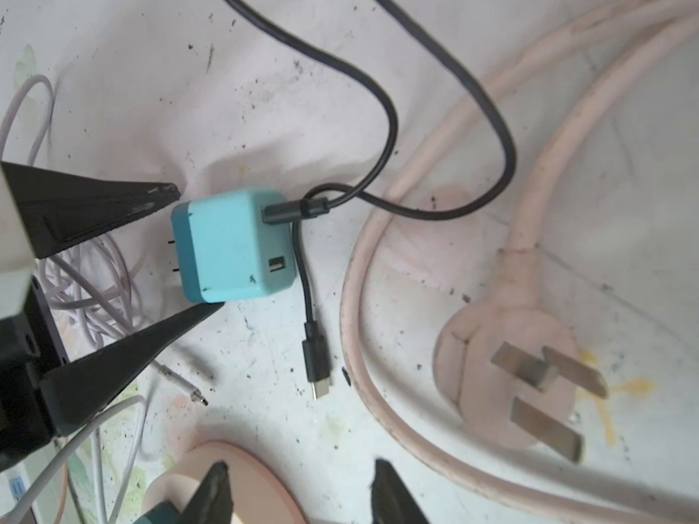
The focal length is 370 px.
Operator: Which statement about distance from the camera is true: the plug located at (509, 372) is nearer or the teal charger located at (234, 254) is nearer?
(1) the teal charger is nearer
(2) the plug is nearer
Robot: (2)
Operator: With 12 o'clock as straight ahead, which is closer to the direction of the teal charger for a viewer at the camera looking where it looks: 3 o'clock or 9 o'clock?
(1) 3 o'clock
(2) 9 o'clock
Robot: (2)
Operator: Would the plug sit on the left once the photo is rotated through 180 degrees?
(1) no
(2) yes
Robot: (2)
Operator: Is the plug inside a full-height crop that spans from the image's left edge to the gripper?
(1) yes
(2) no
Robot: (2)
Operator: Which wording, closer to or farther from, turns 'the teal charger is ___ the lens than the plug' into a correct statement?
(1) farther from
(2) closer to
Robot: (1)
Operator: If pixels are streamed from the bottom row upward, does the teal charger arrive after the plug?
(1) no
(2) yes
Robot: (2)
